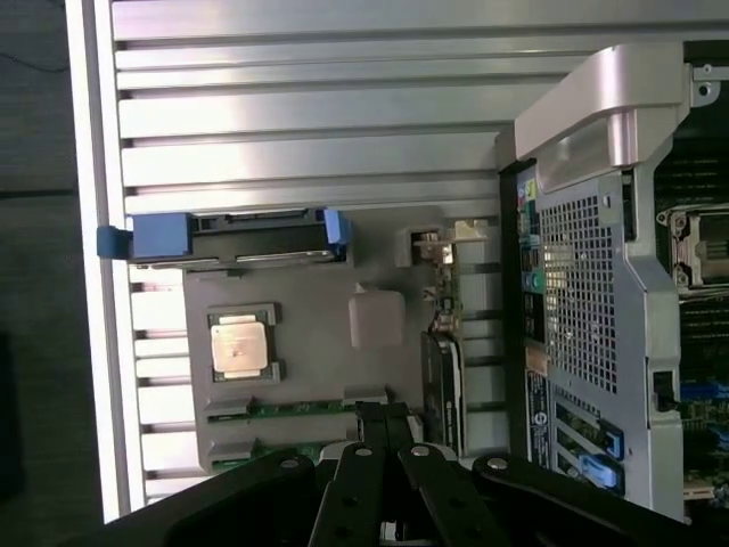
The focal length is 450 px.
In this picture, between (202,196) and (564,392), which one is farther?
(202,196)

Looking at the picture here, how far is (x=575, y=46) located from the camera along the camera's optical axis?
1.244 ft

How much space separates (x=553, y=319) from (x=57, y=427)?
4.531 ft

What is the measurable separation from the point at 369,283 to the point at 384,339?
14.0 centimetres

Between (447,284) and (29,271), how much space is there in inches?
52.06

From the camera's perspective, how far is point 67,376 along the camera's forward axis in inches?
47.85

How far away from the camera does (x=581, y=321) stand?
0.276 meters

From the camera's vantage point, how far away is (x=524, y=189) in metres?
0.348

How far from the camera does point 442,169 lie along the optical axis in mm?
379

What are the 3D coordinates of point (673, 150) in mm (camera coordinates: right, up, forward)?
(253, 104, 362)

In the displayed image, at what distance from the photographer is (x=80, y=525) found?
1224 mm

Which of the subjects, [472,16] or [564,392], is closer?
[564,392]

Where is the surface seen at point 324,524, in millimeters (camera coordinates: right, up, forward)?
(-7, -42, 75)

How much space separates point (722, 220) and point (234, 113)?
414mm

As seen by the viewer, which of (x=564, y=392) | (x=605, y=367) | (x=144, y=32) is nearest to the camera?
(x=605, y=367)

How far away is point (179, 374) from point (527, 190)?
320 mm

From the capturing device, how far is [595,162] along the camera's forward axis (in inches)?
9.71

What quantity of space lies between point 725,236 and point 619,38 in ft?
0.619

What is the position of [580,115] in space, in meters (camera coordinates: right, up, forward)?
(0.114, 0.086, 0.234)

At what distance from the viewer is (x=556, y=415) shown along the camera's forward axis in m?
0.337

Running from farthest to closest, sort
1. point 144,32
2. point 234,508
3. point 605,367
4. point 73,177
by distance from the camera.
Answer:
point 73,177
point 144,32
point 605,367
point 234,508

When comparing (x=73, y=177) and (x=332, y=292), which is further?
(x=73, y=177)

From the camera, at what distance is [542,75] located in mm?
379
